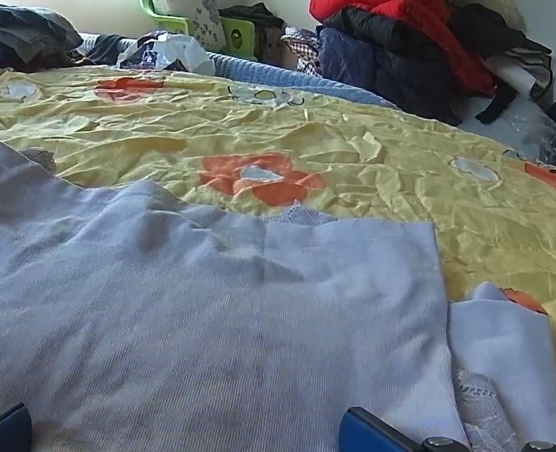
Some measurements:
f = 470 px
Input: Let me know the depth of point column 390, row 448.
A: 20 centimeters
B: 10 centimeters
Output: B
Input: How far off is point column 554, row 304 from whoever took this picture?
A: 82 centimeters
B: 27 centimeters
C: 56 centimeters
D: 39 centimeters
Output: B
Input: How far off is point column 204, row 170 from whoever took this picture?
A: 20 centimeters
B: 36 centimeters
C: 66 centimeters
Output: B
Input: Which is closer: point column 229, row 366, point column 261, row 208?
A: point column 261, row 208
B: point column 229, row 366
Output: B
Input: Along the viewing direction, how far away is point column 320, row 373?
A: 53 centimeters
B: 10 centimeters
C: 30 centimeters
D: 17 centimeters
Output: D
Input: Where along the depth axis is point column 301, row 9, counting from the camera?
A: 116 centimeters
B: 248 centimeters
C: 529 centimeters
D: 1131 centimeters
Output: B
